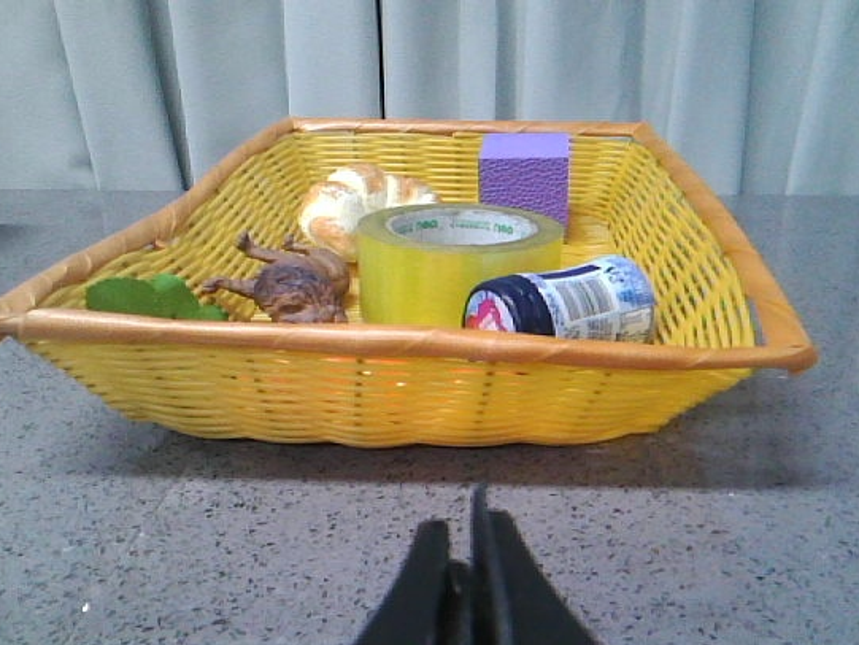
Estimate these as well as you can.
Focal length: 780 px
If the camera's view of one object were obstructed by the other after lining them up, which would be doing the obstructing, the green leaf or the purple cube at pixel (x=521, y=169)?
Answer:
the green leaf
If this image were mirrored top-to-bottom, would the brown toy animal then be to the left or right of the yellow tape roll at pixel (x=458, y=256)?
Answer:
left
Suppose you trimmed away the right half of the picture. Would most of the brown toy animal remain?
Answer:
yes
If a wipe transition reveals the image starting from the right edge, is the gripper revealed after or before the bread roll at pixel (x=354, y=199)?
Answer:
before
If this photo were flipped upside down, would the green leaf appear below the bread roll at pixel (x=354, y=199)?
Answer:
no
In Hebrew reading order, which of the bread roll at pixel (x=354, y=199) or the green leaf would be read last?
Answer:
the green leaf
